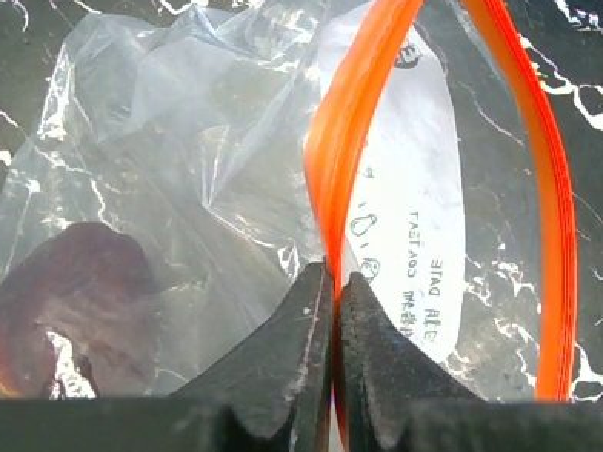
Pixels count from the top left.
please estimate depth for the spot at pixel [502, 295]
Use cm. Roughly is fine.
36 cm.
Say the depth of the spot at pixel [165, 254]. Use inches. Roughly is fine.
The depth is 13 in.
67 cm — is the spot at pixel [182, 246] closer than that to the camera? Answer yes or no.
Yes.
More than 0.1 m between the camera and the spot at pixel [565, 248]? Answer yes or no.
Yes.
